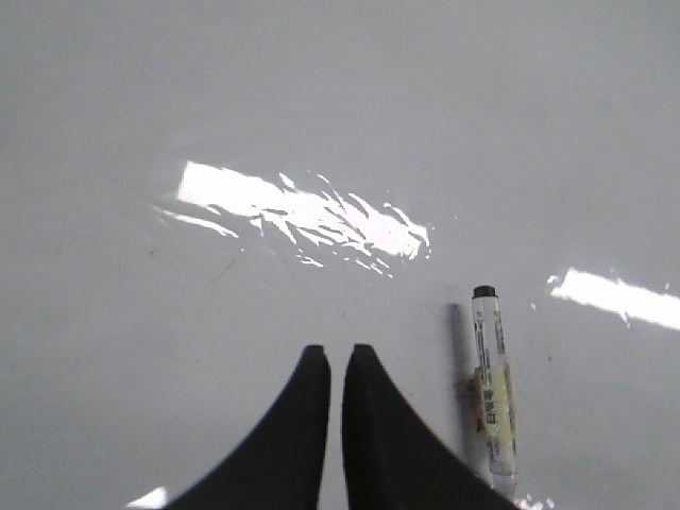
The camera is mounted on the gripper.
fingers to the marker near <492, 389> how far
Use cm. approx. 22.1 centimetres
